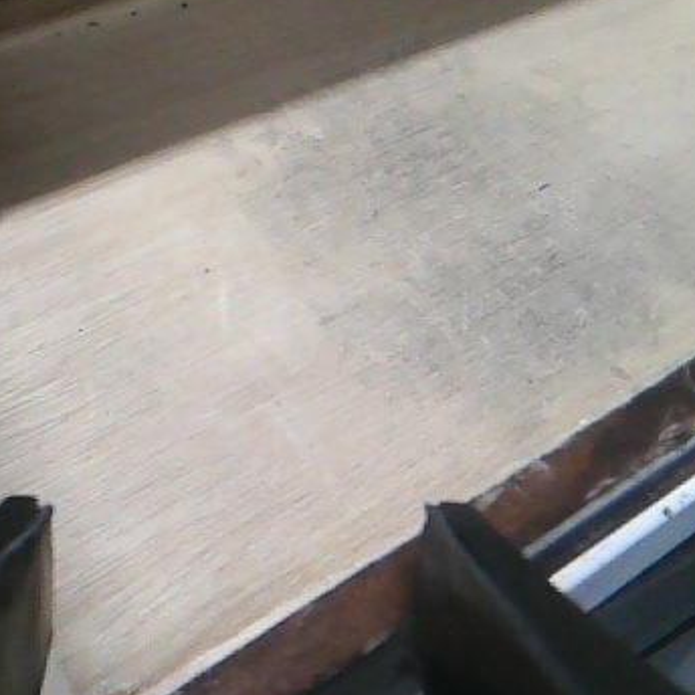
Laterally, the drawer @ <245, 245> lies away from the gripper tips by 4 millimeters to the right.
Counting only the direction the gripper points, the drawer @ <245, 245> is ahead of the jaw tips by 159 millimeters.
